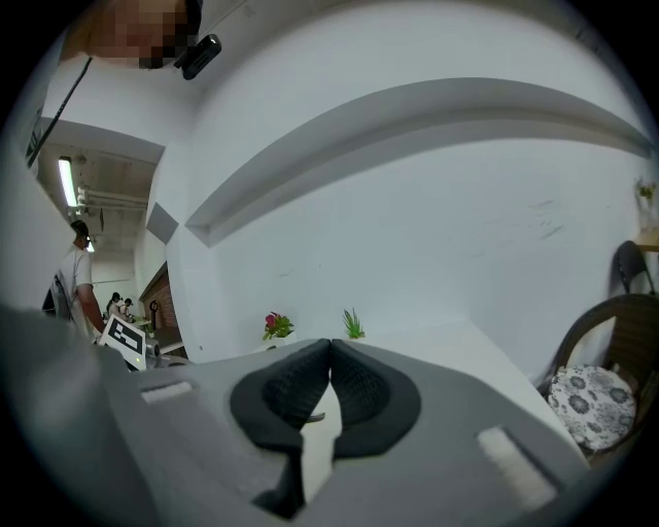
| camera depth of the surface at (269, 151) | 479 millimetres |
| depth excess of the surface at (298, 276) over the surface at (466, 329) | 265 millimetres |
| Distance (the surface at (405, 170), the surface at (322, 128)) | 314 millimetres |
